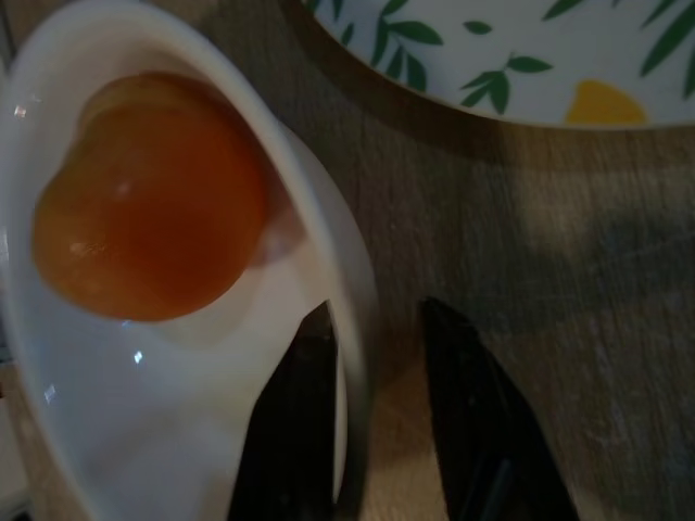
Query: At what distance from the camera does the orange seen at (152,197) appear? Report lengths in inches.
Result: 3.7
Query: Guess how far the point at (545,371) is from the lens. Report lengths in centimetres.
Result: 10.1
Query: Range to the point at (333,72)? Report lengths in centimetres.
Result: 11.7
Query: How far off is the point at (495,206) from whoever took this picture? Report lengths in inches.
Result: 4.0
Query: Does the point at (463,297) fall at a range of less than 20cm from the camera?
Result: yes
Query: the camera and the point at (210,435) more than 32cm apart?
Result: no
